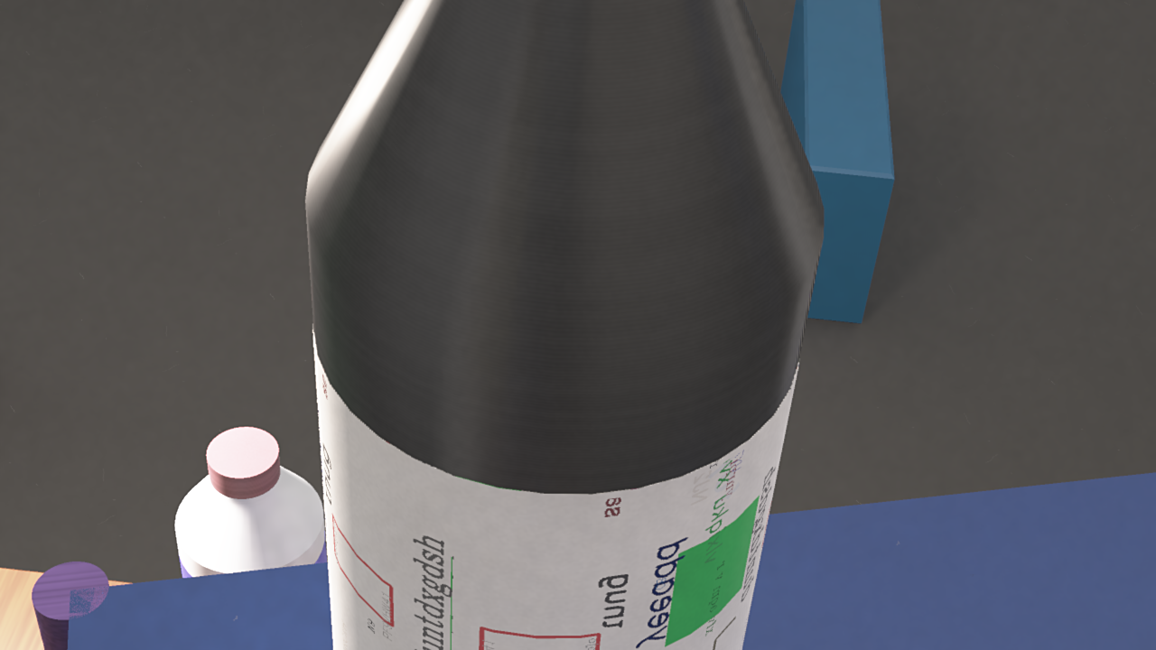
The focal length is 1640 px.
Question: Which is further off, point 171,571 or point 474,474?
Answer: point 171,571

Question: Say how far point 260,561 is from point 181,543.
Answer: 4 centimeters

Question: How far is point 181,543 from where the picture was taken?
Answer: 71 centimeters

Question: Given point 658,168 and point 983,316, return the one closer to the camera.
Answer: point 658,168

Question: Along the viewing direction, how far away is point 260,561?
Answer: 70 centimeters

